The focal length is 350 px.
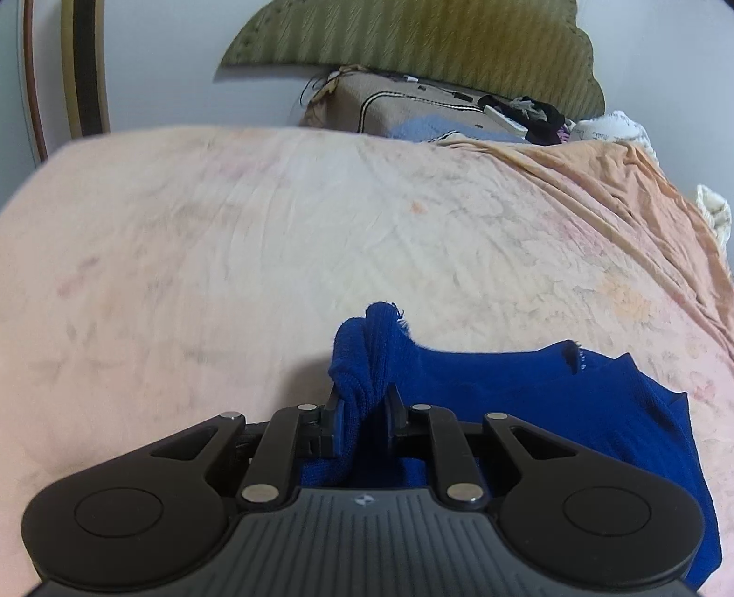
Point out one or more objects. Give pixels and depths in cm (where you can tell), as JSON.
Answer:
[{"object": "pink bedsheet", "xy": [273, 239], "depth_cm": 30.7}, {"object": "green padded headboard", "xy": [414, 38], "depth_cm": 103.2}, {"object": "beige pillow", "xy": [391, 108], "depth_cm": 80.3}, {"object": "small blue knitted garment", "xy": [530, 388], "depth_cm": 24.7}, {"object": "white cloth", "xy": [714, 211]}]

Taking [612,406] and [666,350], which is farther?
[666,350]

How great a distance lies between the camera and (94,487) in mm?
49

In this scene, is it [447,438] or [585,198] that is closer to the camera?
[447,438]

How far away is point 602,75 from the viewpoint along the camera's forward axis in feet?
4.641

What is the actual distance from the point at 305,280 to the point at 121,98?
116.4 centimetres

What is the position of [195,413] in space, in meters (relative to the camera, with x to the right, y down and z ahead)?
(-0.105, 0.070, 0.188)

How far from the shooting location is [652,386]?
0.884 ft

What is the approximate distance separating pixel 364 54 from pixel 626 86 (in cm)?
186.2

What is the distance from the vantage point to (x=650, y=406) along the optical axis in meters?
0.247

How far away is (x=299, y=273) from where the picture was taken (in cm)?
28.5

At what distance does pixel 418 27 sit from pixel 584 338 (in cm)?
125.3

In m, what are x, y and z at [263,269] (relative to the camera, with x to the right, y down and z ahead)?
(-0.085, -0.024, 0.280)

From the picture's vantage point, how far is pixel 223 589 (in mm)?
35

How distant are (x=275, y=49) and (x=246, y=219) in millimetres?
974

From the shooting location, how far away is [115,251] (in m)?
0.255

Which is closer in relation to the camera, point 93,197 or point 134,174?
point 93,197

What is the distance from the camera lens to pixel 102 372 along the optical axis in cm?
18.4
